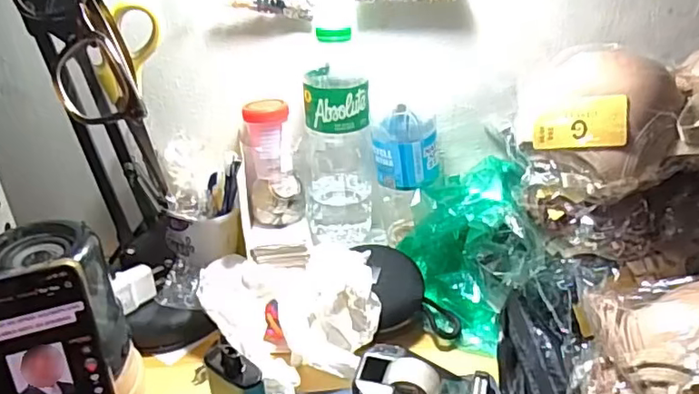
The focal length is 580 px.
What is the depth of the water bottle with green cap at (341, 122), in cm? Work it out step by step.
Opposite edges: (333, 26), (341, 244)
Physical span ≈ 20.8 cm
Span in pixels = √((341 − 333)² + (244 − 26)²) = 218 px
Depth = focal length × physical span / span in pixels = 580 × 20.8 / 218 = 55.3 cm
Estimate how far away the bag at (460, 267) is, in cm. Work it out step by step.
Opposite edges: (509, 160), (457, 345)
Physical span ≈ 18.1 cm
Span in pixels = √((509 − 457)² + (345 − 160)²) = 192 px
Depth = focal length × physical span / span in pixels = 580 × 18.1 / 192 = 54.7 cm
